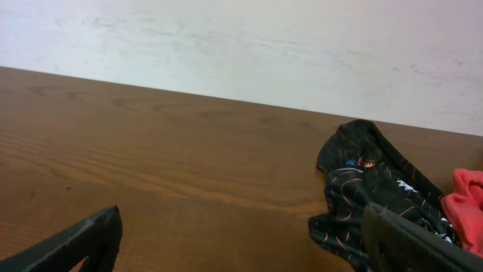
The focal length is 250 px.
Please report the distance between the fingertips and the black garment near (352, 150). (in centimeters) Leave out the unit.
37.4
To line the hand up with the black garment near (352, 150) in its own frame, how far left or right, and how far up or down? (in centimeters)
19.1 to the right / 12.5 down
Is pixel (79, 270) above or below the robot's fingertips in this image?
below
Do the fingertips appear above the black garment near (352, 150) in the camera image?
no
